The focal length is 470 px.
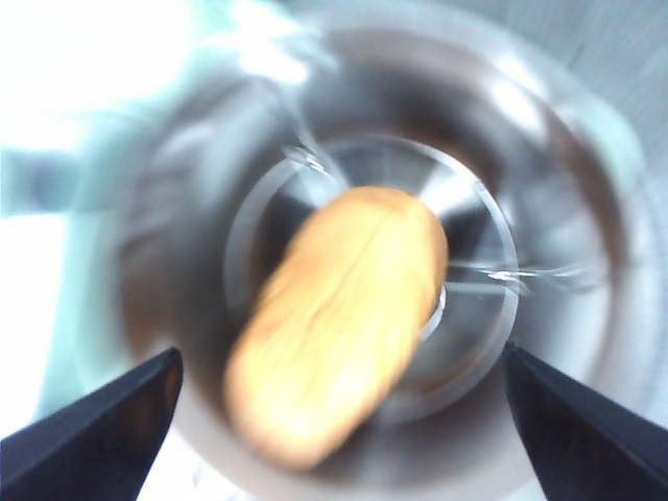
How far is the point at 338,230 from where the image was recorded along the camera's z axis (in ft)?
0.494

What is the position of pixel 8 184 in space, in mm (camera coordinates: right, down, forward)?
(-119, -23, 168)

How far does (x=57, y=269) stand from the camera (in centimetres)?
17.4

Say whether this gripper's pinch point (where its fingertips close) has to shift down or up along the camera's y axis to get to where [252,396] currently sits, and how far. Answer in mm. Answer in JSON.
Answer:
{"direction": "down", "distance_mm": 19}

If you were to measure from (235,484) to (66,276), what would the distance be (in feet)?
0.321

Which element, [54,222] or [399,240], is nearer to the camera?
[399,240]

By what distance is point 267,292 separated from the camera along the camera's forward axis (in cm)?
15.7

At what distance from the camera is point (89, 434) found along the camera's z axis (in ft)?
0.280

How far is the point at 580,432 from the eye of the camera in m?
0.089

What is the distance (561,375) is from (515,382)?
1.3 cm

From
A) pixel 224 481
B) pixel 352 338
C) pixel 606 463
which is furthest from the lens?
pixel 224 481

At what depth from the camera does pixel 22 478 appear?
7.0 cm

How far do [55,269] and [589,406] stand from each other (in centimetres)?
17.4

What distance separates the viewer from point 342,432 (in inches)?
5.81

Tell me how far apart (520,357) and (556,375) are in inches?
0.42

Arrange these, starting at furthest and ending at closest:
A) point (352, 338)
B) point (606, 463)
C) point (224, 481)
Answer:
point (224, 481), point (352, 338), point (606, 463)

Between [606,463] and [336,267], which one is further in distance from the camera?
[336,267]

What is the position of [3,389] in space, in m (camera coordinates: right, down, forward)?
(-0.129, 0.054, 0.180)

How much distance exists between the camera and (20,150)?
0.549ft

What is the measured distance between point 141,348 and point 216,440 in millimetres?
43

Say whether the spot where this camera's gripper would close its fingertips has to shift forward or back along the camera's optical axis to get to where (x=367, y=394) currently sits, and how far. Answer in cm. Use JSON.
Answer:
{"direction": "forward", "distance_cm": 2.1}

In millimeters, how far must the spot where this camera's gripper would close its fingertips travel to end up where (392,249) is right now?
38

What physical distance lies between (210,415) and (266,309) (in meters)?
0.048

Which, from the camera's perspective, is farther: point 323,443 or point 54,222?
point 54,222

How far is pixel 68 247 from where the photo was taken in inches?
6.85

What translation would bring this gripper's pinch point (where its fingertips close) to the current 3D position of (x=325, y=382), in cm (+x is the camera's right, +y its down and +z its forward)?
(-0.6, 1.1, 2.0)

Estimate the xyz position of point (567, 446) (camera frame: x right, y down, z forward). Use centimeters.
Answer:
(4.4, 3.9, 9.3)
